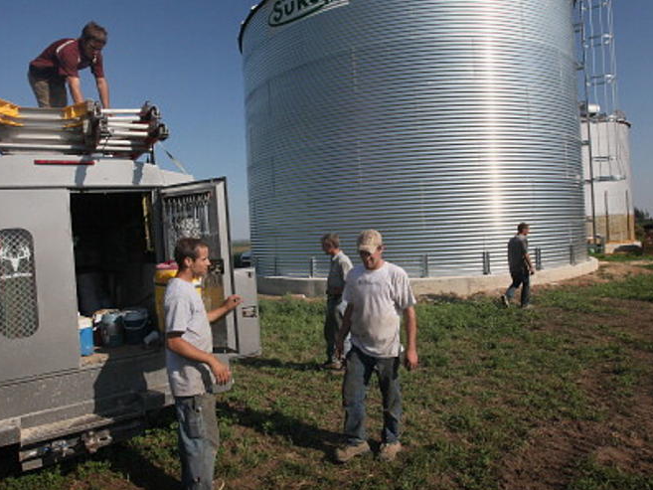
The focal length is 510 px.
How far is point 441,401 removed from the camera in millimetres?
5856

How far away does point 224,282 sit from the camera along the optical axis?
4.55 metres

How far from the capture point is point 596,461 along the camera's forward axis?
4375 millimetres

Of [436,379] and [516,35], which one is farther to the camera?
[516,35]

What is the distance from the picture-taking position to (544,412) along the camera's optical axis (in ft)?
18.0

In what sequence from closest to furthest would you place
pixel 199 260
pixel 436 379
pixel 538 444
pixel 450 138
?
pixel 199 260 → pixel 538 444 → pixel 436 379 → pixel 450 138

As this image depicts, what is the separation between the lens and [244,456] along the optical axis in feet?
14.9

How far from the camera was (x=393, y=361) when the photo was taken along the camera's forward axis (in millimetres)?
4438

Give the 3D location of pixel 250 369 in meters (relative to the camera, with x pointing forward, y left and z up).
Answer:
(7.32, 1.09, -1.79)

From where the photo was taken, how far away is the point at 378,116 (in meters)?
14.5

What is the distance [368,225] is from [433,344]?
6.59m

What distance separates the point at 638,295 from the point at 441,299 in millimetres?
4544

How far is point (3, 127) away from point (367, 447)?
14.1 ft

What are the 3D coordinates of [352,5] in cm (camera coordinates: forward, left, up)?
(1466, -73, 692)

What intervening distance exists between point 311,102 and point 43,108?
11483 mm

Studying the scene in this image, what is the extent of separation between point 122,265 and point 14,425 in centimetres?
319

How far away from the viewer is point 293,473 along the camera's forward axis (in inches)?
167

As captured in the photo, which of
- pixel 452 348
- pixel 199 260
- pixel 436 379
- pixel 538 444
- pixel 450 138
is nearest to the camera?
pixel 199 260

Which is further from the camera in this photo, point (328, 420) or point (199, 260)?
point (328, 420)

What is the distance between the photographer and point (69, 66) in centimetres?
540

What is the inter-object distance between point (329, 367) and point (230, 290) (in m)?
3.16

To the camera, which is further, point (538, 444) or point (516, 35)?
point (516, 35)

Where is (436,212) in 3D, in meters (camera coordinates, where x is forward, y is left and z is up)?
(14.28, -3.04, 0.91)
